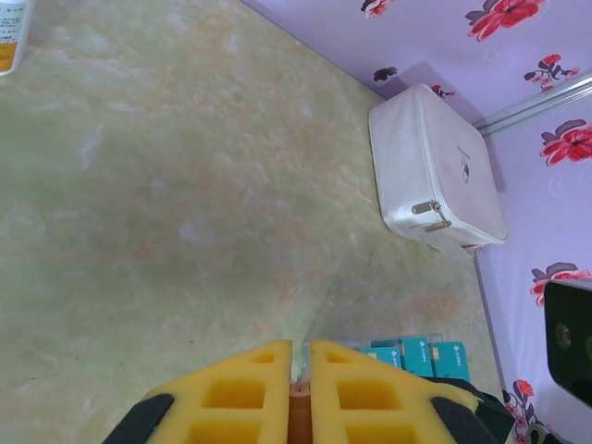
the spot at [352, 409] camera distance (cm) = 7.1
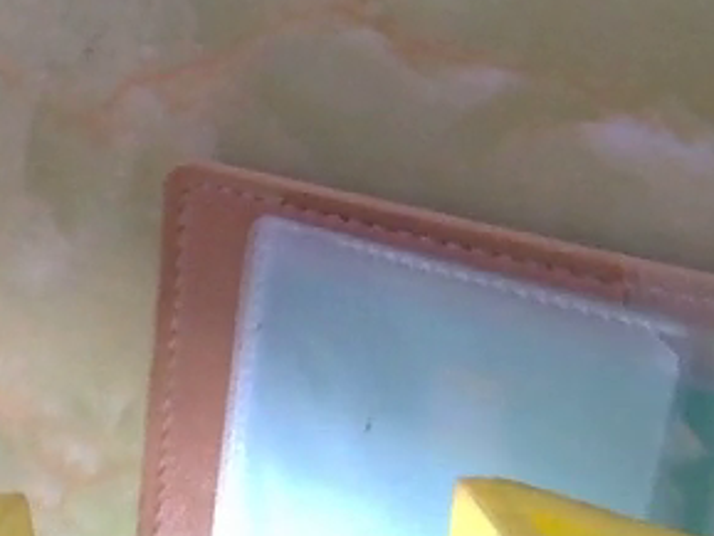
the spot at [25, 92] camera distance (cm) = 14.1
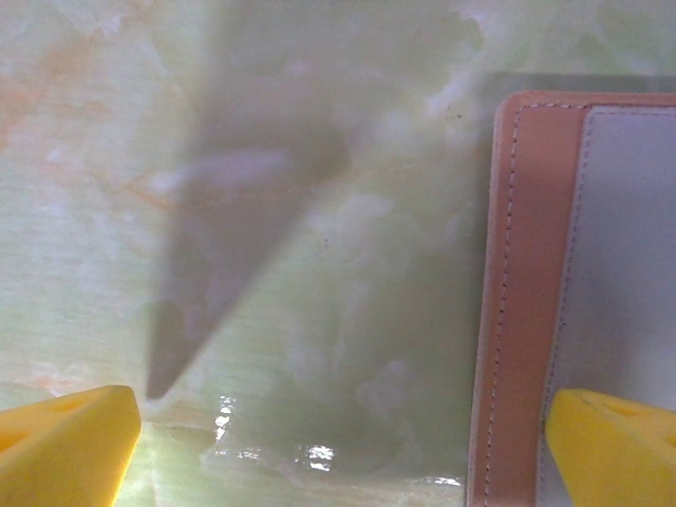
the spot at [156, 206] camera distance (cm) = 9.3
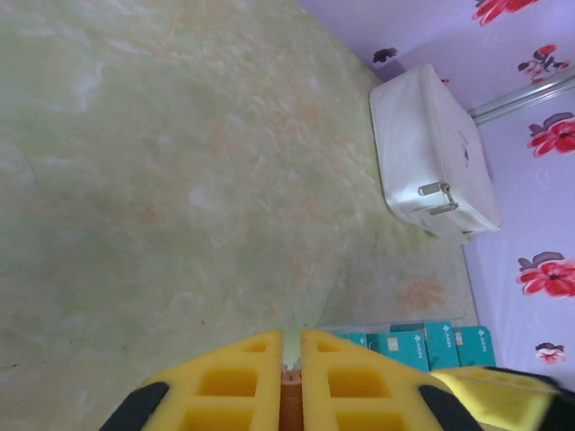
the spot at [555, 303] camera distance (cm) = 64.6
